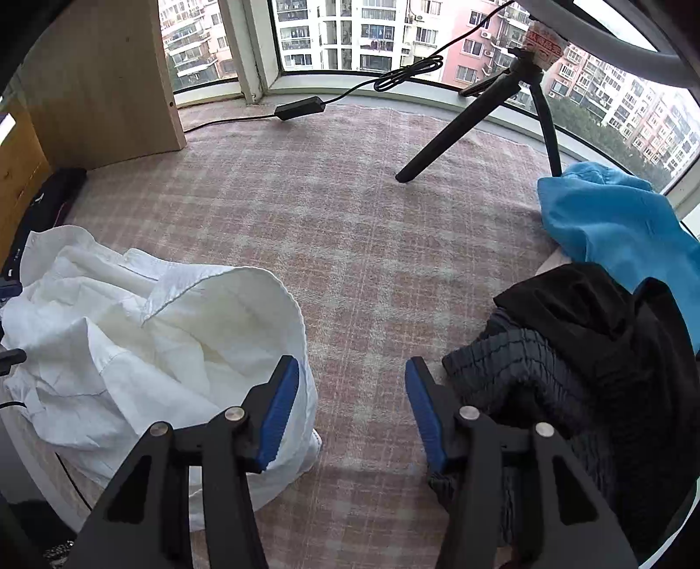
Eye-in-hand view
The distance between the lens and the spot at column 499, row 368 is 0.12 m.
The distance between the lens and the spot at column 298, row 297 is 0.20 m.
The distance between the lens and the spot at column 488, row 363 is 0.13 m.
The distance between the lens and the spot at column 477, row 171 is 0.25 m.
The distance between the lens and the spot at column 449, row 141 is 0.20 m.
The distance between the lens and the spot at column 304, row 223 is 0.22 m.
